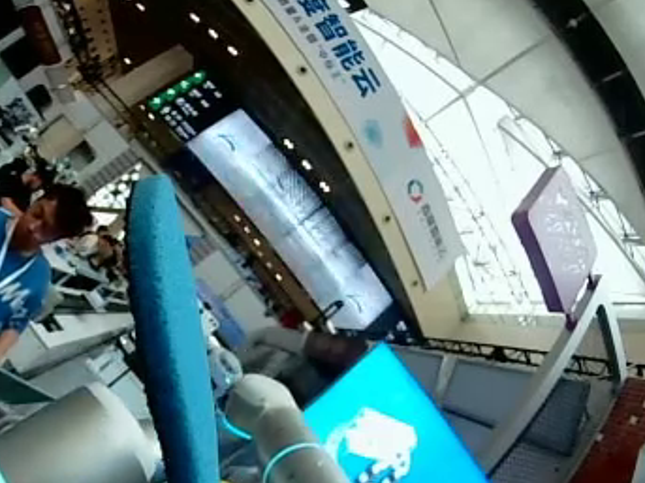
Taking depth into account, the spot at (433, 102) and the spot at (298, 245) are 366 cm apart.
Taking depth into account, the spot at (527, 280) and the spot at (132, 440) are 684 cm apart.
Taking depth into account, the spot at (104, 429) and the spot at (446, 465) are 152 cm apart.
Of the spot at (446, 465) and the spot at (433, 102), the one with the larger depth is the spot at (433, 102).
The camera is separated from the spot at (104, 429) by 22 cm.
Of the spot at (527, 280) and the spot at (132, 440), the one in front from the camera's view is the spot at (132, 440).
